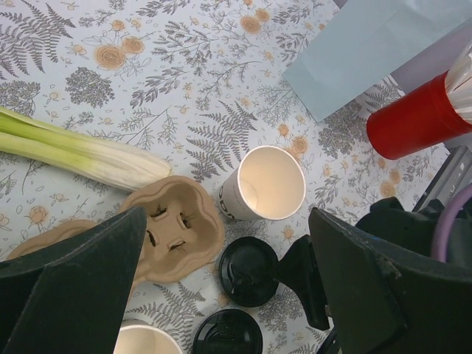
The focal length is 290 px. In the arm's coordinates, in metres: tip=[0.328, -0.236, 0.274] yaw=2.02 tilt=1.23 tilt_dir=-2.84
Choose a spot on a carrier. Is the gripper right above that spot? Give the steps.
Carrier: pixel (173, 228)
Where the gripper would land: (160, 250)
Gap right in the picture ≈ 0.013 m
Gap up in the picture ≈ 0.025 m
Picture right, in the arm's axes = (cos(yaw), sin(yaw)) = (cos(2.02), sin(2.02)) = (-0.434, 0.901)
Picture up, in the arm's axes = (-sin(yaw), cos(yaw)) = (-0.901, -0.434)
Move = gap right × picture right + gap up × picture up = 0.013 × (-0.434, 0.901) + 0.025 × (-0.901, -0.434) = (-0.028, 0.001) m
New position = tip + move = (0.328, -0.236) + (-0.028, 0.001) = (0.300, -0.235) m
Length of the move = √((-0.028)² + 0.001²) = 0.028 m
Lined up (within 0.02 m)? 0.028 ≥ 0.02, so no
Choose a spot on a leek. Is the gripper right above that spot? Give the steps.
Leek: pixel (74, 151)
Where the gripper would land: (160, 250)
Gap right in the picture ≈ -0.109 m
Gap up in the picture ≈ 0.107 m
Picture right, in the arm's axes = (cos(yaw), sin(yaw)) = (cos(2.02), sin(2.02)) = (-0.434, 0.901)
Picture up, in the arm's axes = (-sin(yaw), cos(yaw)) = (-0.901, -0.434)
Move = gap right × picture right + gap up × picture up = -0.109 × (-0.434, 0.901) + 0.107 × (-0.901, -0.434) = (-0.049, -0.145) m
New position = tip + move = (0.328, -0.236) + (-0.049, -0.145) = (0.279, -0.381) m
Length of the move = √((-0.049)² + (-0.145)²) = 0.153 m
Lined up (within 0.02 m)? 0.153 ≥ 0.02, so no
